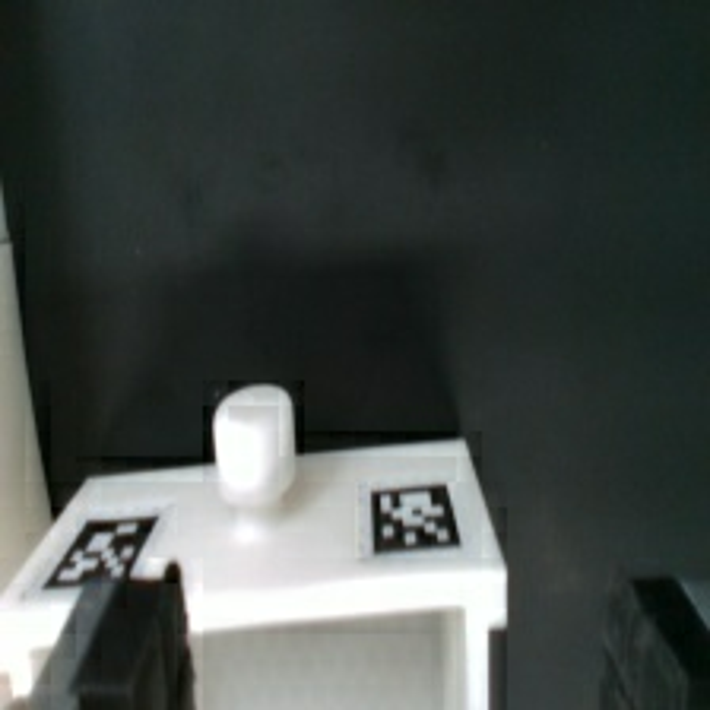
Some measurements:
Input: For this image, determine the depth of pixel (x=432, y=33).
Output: Around 13.0 cm.
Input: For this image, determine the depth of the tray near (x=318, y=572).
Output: Around 11.0 cm.
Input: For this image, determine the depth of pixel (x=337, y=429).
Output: Around 14.8 cm.
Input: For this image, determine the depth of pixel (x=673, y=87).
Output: Around 13.2 cm.
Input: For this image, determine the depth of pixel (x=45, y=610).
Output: Around 11.0 cm.
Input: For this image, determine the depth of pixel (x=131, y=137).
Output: Around 13.5 cm.
